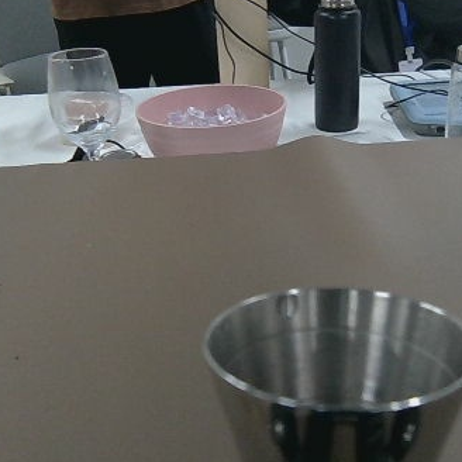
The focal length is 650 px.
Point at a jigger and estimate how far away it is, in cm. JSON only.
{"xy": [341, 383], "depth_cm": 17.1}
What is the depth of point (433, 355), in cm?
15.7
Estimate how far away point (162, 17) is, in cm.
153.2
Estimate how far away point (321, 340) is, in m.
0.17
